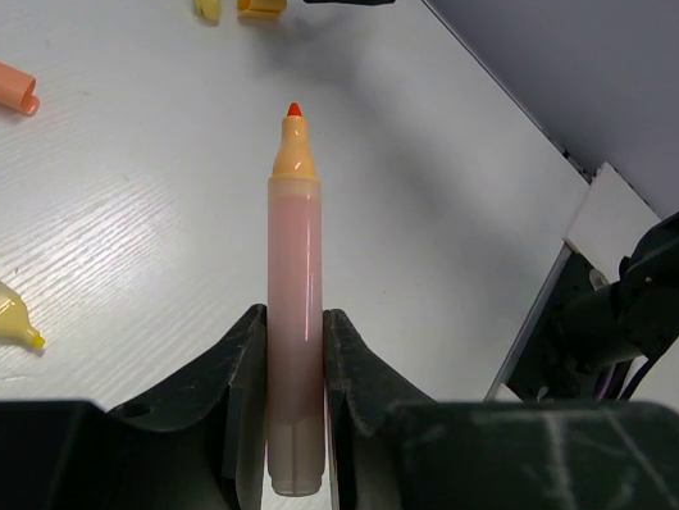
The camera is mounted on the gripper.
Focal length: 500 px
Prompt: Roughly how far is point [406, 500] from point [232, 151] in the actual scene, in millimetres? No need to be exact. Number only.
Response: 353

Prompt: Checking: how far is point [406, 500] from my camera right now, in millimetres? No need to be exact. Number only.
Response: 31

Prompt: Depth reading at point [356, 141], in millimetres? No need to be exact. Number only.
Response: 435

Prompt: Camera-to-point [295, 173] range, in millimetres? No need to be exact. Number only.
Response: 132

